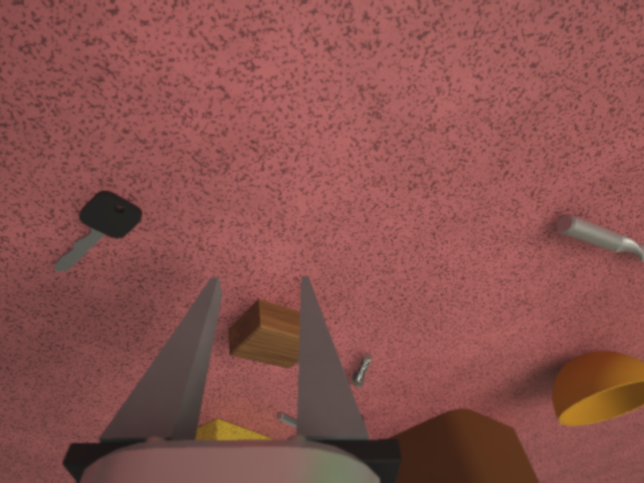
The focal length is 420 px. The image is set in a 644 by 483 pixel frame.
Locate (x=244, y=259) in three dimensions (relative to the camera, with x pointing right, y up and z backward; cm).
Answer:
(-3.8, -0.9, -21.0)

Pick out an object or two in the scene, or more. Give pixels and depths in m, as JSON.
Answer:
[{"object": "key", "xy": [101, 224], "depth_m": 0.175}, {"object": "bolt", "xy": [361, 369], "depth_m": 0.302}, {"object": "bowl", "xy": [601, 377], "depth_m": 0.329}, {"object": "block", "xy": [267, 334], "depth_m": 0.226}]

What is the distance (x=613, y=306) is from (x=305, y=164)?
268mm

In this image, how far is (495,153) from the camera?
0.19 m

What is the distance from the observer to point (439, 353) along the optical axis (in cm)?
31.9

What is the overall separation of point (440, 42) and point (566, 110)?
69 mm

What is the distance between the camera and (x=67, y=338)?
0.23m

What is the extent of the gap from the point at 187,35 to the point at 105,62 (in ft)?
0.09

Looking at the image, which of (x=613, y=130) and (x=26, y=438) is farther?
(x=26, y=438)

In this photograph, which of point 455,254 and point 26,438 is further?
point 26,438

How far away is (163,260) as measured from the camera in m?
0.20

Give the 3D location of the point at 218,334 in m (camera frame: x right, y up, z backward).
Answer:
(-0.062, -0.056, -0.252)

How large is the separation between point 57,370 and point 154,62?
20.7 cm

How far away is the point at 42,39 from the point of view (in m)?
0.13

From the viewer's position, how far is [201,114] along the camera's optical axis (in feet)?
0.50

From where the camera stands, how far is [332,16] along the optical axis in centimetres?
13.6

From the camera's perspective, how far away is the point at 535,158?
195 millimetres

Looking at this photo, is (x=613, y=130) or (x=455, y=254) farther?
(x=455, y=254)
